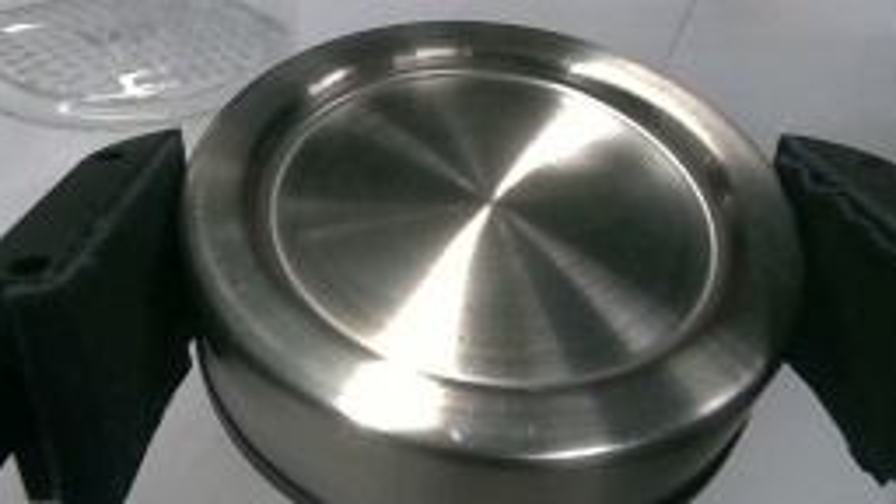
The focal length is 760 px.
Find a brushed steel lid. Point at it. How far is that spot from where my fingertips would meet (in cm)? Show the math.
Where the fingertips would meet: pixel (464, 219), depth ≈ 10.8 cm
Brushed steel lid: pixel (488, 239), depth ≈ 9.4 cm
Ahead = object depth − fingertip depth = 9.4 − 10.8 = -1.4 cm
Right of the fingertips ≈ 0.2 cm
Down from the fingertips ≈ 0.3 cm
Total distance = √(ahead² + right² + down²) = √((-1.4)² + 0.2² + 0.3²) = 1.4 cm
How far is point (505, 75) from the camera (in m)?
0.116
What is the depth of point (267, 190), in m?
0.097
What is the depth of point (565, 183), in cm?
10.1
